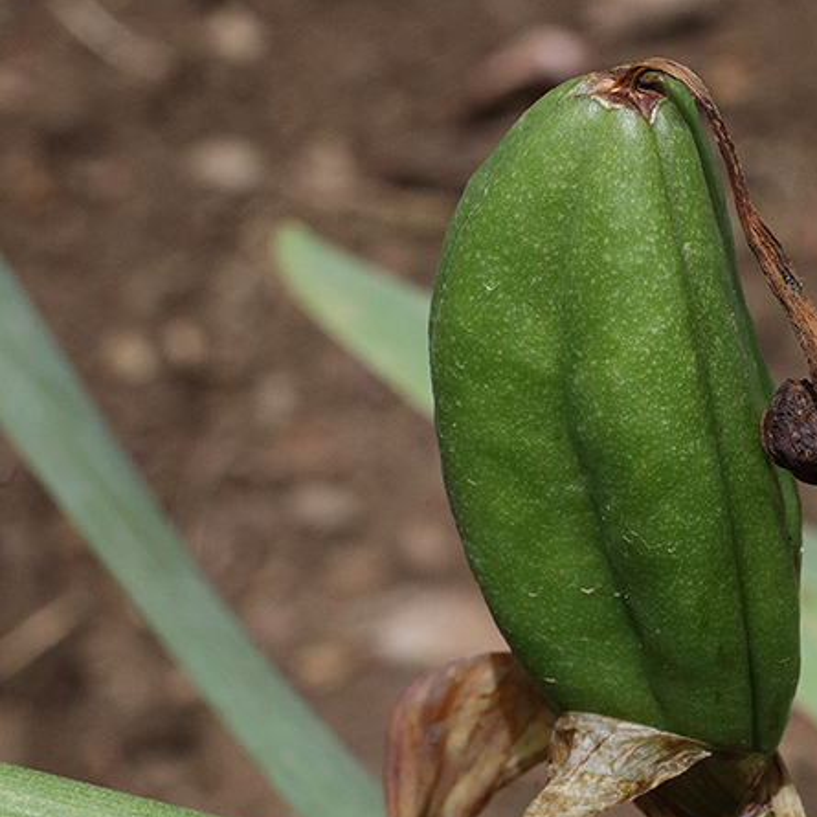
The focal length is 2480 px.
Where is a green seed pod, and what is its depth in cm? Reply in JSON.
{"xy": [617, 423], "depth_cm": 18.9}
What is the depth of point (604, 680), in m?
0.202
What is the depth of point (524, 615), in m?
0.200
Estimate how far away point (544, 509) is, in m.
0.196
